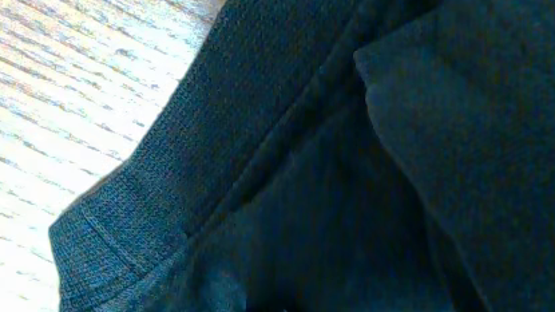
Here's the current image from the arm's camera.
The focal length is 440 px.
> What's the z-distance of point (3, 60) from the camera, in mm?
83mm
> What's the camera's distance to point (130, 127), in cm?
8.5cm
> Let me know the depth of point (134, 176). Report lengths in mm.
87mm
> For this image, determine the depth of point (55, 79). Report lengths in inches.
3.3in
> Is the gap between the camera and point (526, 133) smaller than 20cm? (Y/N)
Y
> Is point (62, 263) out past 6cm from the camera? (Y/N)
Y
